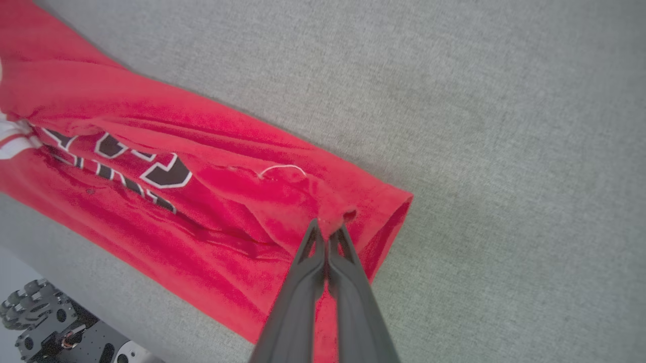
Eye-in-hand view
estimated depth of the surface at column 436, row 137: 16.2 cm
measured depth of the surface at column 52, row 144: 19.0 cm
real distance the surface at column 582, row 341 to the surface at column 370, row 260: 14.5 cm
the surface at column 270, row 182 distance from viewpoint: 15.8 cm
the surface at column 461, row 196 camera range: 15.8 cm
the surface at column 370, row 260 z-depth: 15.6 cm
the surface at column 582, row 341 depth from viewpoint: 14.8 cm
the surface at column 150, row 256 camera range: 17.3 cm
